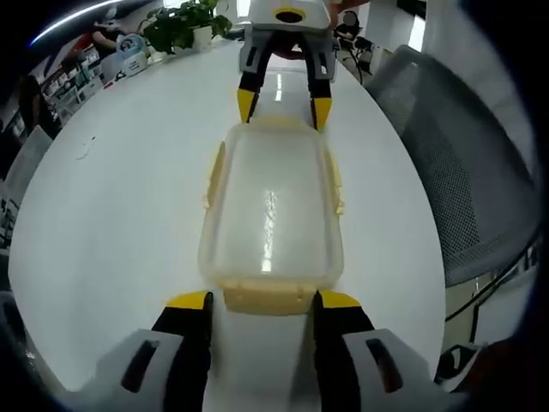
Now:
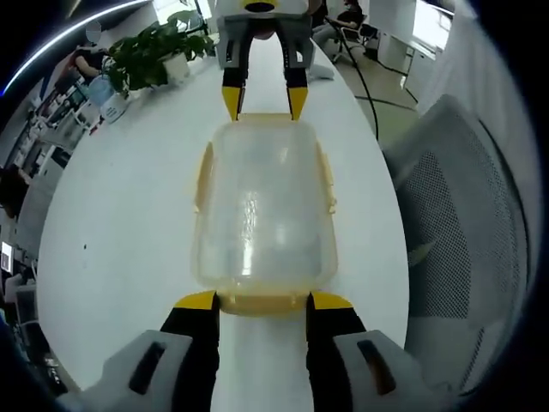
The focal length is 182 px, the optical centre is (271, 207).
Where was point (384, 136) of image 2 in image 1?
hidden
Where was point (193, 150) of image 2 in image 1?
[223, 71]
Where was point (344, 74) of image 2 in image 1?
hidden
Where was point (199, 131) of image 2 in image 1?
[226, 65]
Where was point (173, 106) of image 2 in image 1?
[199, 59]
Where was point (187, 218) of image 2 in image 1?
[219, 92]
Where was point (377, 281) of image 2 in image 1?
[375, 130]
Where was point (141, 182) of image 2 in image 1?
[172, 87]
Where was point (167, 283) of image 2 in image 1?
[191, 122]
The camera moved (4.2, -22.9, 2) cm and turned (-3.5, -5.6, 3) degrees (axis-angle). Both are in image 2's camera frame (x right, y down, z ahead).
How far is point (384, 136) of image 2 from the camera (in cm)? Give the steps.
In image 1: hidden, so can't triangulate
Depth ≈ 127.0 cm
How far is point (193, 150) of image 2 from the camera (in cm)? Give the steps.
In image 1: (223, 71)
Lens distortion: too large to triangulate
Depth ≈ 29.5 cm
